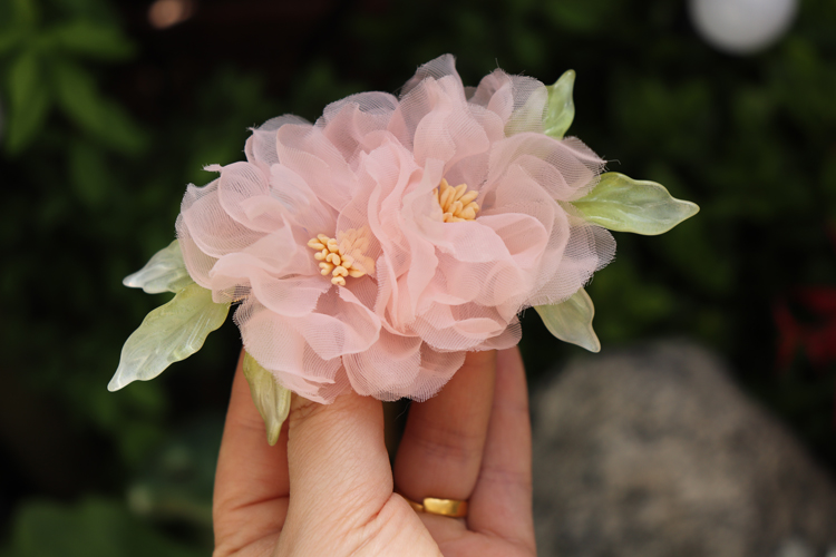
Question: Find the true width of the green fabric leaf at 633,206.
Answer: 1 centimeter

Question: Measure longest side of the flower hair accessory at 394,242.
(1) 7 centimeters (2) 12 centimeters (3) 4 centimeters (4) 3 centimeters
Answer: (2)

Question: Give the depth of the flower hair accessory at 394,242 relative to the camera.
(1) 4 centimeters (2) 18 centimeters (3) 7 centimeters (4) 11 centimeters
Answer: (2)

Question: What's the overall length of the gold ring at 439,506?
(1) 2 centimeters (2) 3 centimeters
Answer: (1)

